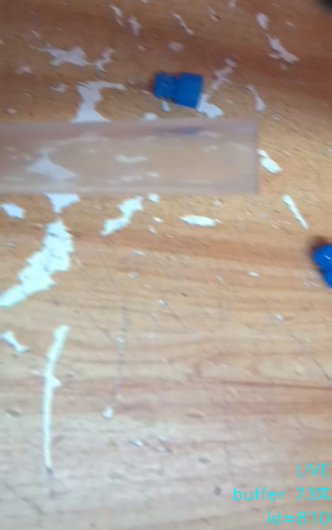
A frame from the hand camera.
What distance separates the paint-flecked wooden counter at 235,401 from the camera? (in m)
0.196

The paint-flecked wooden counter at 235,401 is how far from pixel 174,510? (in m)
0.045

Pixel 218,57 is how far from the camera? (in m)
0.198

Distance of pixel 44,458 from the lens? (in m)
0.182

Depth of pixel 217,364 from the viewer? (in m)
0.195

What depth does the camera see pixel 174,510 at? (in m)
0.191

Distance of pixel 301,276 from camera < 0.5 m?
Yep

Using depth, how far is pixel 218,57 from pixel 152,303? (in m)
0.126

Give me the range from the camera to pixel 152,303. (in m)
0.190

